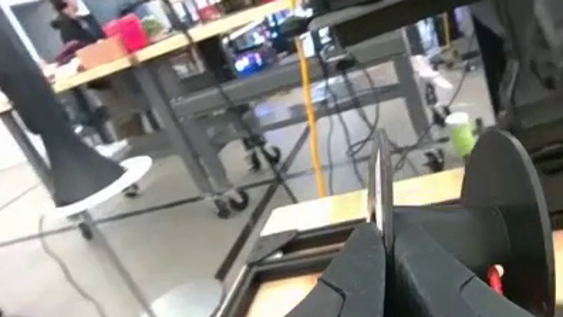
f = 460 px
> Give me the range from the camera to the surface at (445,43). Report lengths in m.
3.526
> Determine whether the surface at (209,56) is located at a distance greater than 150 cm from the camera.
Yes.
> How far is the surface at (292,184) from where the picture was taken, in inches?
106.7
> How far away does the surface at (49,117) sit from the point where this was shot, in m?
1.643
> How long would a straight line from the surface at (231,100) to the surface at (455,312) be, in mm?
2315
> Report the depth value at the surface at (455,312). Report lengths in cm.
6.0
